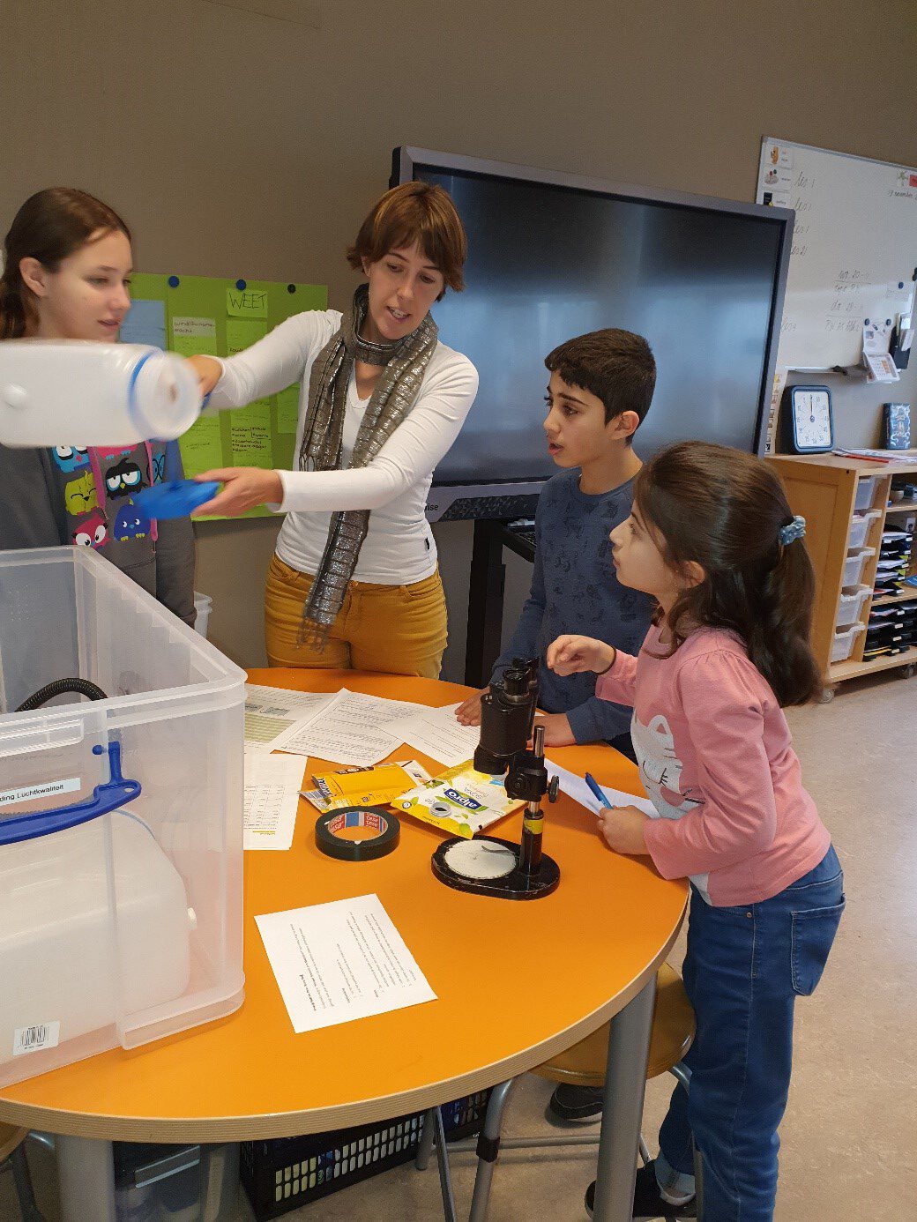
I'd like to know the width of the printed worksheet near [340, 962]. Answer in m. Leave out the unit.
0.15
length the roll of black tape please
Answer in m. Leave out the unit.
0.11
Please tell me the depth of the printed worksheet near [340, 962] as seen from the camera. Answer in m. Leave out the unit.
1.48
How far is the black microscope near [520, 782] away from the black corrugated hose near [60, 690]? Answer in m. Leave out the unit.
0.57
Quick one: depth of the grey patterned scarf? Answer in m. Leave out the unit.
2.37
